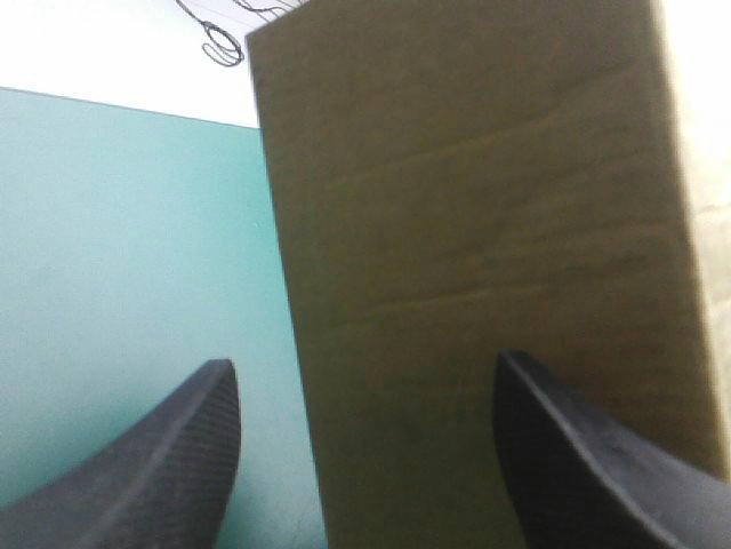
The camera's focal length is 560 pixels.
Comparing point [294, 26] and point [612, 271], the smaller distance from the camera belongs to point [612, 271].
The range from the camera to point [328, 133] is 142 mm.
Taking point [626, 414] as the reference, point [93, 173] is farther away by 334 mm.
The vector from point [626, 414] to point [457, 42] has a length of 81 mm.
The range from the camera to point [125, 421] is 338 mm.
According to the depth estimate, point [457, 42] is 120 mm from the camera.
